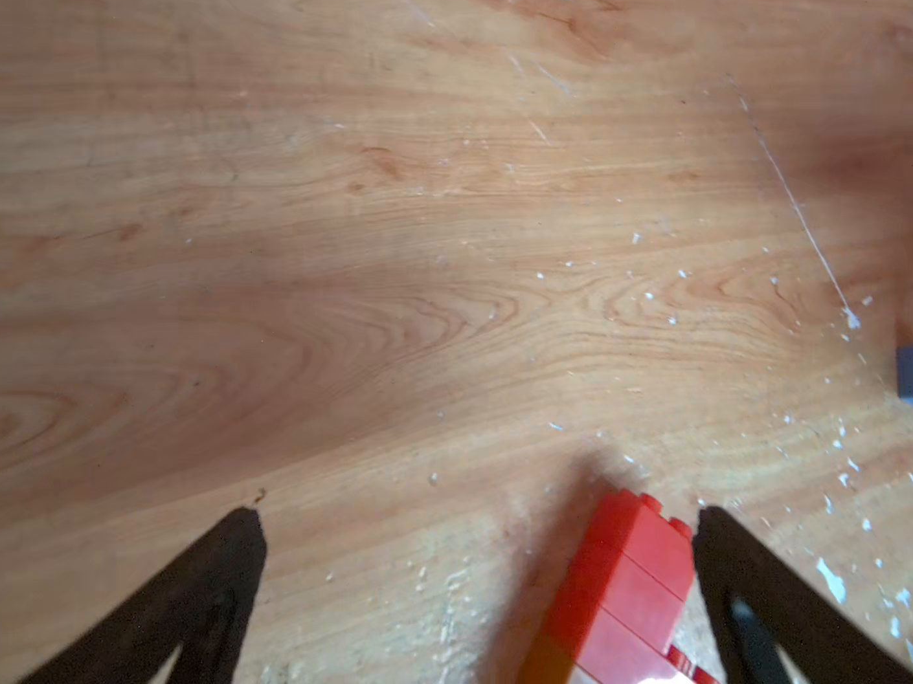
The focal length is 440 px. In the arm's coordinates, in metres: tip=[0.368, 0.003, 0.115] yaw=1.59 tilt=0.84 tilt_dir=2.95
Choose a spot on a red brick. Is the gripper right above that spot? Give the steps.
Red brick: pixel (628, 580)
Spot straight below the gripper: (423, 490)
Offset right in the picture ≈ 0.074 m
Offset up in the picture ≈ -0.028 m
Picture right, in the arm's axes = (cos(yaw), sin(yaw)) = (cos(1.59), sin(1.59)) = (-0.019, 1.000)
Picture up, in the arm's axes = (-sin(yaw), cos(yaw)) = (-1.000, -0.019)
Move = offset right × picture right + offset up × picture up = 0.074 × (-0.019, 1.000) + (-0.028) × (-1.000, -0.019) = (0.027, 0.075) m
Goal = tip + move = (0.368, 0.003) + (0.027, 0.075) = (0.395, 0.078) m
Distance to move = √(0.027² + 0.075²) = 0.080 m
Lined up (within 0.02 m)? 0.080 ≥ 0.02, so no
